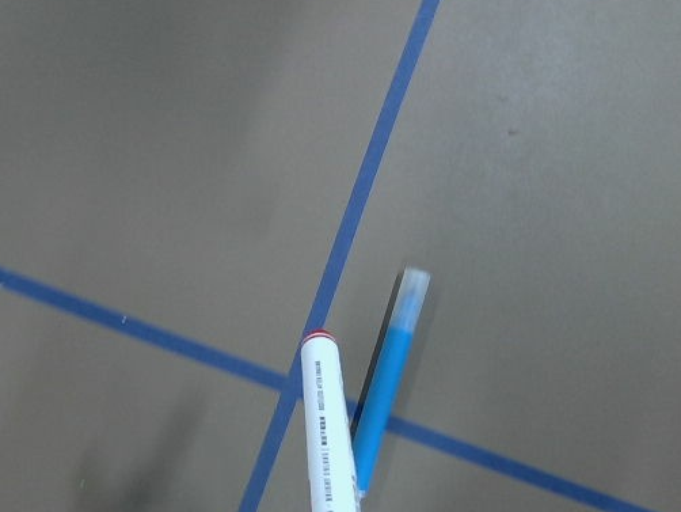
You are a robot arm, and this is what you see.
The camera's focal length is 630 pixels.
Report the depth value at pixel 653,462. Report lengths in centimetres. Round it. 39 cm
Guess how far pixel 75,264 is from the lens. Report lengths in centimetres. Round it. 35 cm
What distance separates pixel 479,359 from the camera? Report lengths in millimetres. 380 mm
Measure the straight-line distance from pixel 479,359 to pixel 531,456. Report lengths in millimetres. 67 mm
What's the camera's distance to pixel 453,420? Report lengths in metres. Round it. 0.37 m
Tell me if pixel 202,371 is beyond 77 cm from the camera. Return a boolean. false
